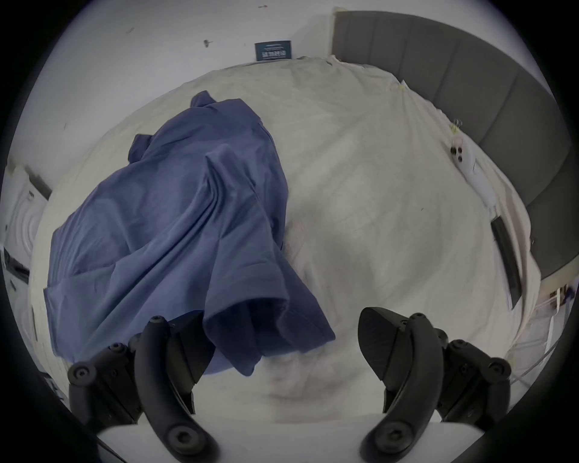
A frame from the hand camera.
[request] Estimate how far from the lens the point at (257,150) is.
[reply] roughly 0.173 m
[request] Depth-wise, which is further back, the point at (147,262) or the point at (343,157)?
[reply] the point at (343,157)
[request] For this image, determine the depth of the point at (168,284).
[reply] roughly 0.093 m
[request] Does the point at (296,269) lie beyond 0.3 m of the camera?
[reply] no
